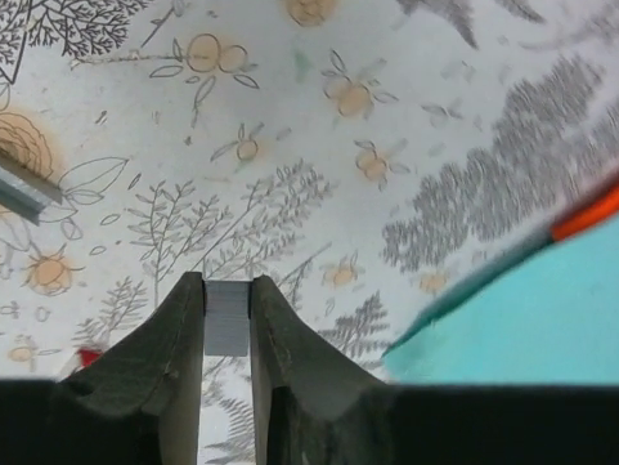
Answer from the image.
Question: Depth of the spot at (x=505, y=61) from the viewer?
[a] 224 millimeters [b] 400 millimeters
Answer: a

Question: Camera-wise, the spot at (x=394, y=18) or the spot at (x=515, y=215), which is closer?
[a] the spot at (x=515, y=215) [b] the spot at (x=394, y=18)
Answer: b

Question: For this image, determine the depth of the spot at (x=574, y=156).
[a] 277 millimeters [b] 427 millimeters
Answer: a

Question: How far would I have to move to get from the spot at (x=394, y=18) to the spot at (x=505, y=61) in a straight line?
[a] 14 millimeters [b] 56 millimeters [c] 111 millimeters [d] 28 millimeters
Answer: b

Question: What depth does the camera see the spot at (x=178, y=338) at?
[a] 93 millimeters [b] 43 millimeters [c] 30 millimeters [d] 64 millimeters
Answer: a

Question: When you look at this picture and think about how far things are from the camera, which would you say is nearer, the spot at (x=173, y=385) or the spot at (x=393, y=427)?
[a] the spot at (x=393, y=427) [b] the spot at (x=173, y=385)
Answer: a

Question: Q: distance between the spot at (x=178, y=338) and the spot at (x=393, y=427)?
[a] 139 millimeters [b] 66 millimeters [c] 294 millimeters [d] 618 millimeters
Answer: b

